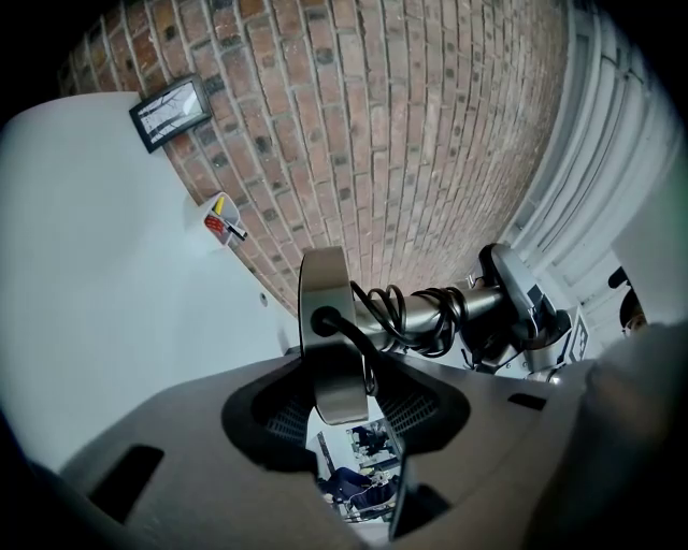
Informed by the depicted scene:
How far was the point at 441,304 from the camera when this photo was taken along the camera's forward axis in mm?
128

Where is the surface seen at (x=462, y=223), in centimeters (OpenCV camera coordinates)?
(66.4, -28.3, 77.1)

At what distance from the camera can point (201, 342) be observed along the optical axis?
0.249 meters

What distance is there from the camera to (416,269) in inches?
38.98

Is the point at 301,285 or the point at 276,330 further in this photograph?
the point at 276,330

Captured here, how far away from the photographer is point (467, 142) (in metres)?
0.401

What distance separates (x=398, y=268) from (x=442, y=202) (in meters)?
0.423

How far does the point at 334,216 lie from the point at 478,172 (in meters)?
0.665

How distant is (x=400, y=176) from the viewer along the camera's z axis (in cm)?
46.7

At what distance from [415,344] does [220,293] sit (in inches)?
17.59

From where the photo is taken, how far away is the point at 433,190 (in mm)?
546

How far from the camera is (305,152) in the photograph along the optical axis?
1.116 ft

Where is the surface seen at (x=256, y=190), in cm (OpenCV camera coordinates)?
(-23.0, -22.2, 37.3)

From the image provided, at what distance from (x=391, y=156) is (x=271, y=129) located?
331 mm

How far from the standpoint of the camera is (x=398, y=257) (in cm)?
82.4

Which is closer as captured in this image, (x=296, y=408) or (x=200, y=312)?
(x=296, y=408)

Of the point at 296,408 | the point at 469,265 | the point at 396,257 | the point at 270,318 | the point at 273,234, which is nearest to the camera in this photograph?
the point at 296,408

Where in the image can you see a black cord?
(400, 317)
